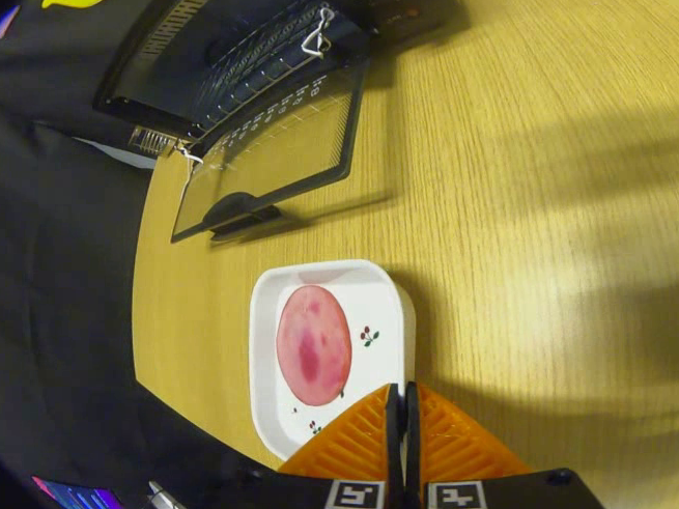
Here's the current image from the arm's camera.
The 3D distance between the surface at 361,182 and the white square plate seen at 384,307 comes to 99 millimetres.
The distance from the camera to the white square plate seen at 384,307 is 169 millimetres.
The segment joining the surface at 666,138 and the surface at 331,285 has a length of 209 millimetres.
